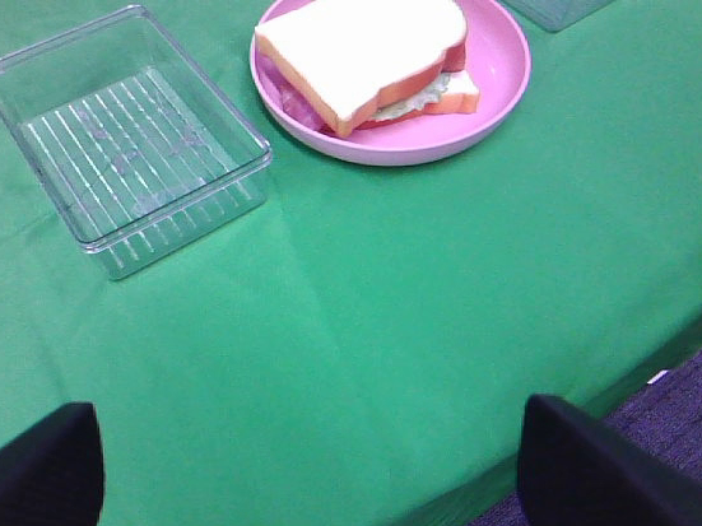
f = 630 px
### how far do my fingers have to go to hit the sandwich, each way
No need to be exact.
Right 0.04 m, up 0.05 m, forward 0.38 m.

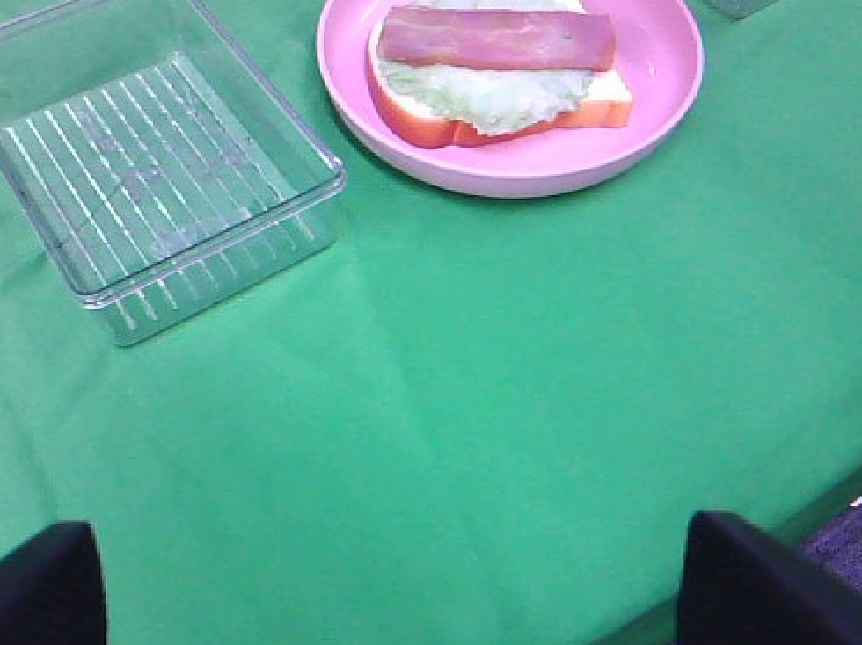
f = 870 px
### how far do my fingers have to go to hit the sandwich, each way
No need to be exact.
Right 0.06 m, up 0.05 m, forward 0.39 m.

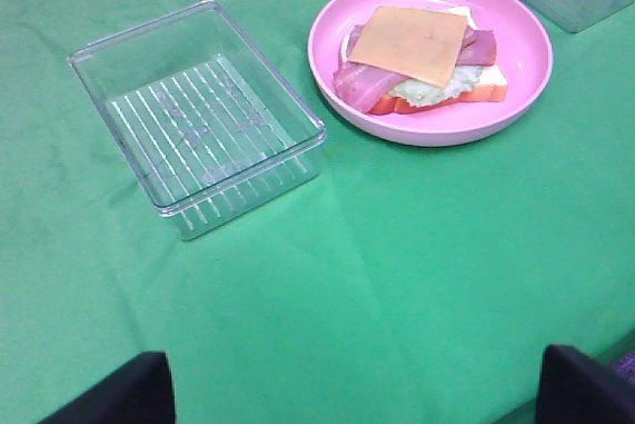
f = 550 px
### how far do my fingers have to go to hit the sandwich, each way
No need to be exact.
Right 0.05 m, up 0.05 m, forward 0.38 m.

